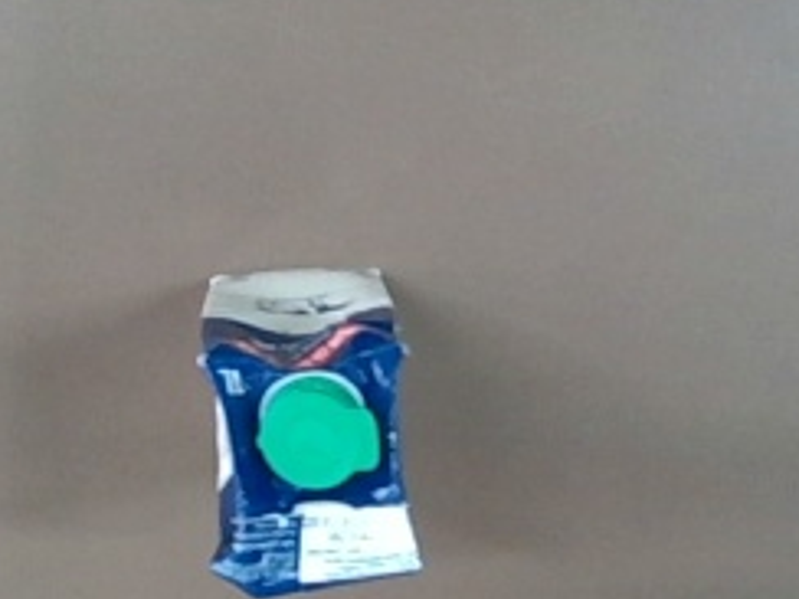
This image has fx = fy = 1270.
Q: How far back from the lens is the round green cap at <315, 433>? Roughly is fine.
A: Approximately 0.38 meters.
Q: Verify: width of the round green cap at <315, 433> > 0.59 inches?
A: Yes.
